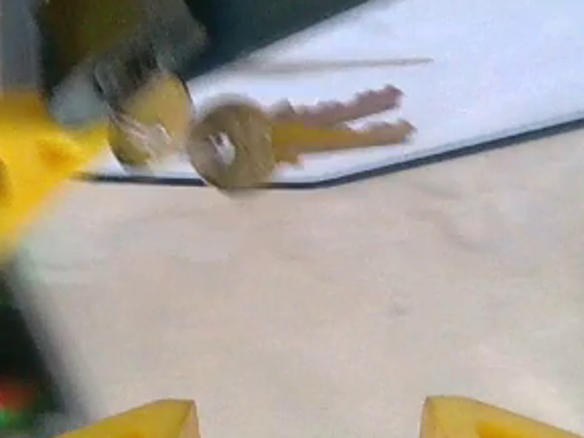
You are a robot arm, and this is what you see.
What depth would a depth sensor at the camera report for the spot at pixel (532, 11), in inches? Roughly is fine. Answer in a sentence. It's about 5 in away.
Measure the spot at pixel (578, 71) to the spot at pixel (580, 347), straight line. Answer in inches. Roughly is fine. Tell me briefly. Somewhere around 3 in.
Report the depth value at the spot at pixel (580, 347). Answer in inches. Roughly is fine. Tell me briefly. 9 in from the camera.
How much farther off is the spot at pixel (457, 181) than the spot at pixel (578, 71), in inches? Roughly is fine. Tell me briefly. Looks like 4 in.
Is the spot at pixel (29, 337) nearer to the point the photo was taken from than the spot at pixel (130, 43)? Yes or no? no
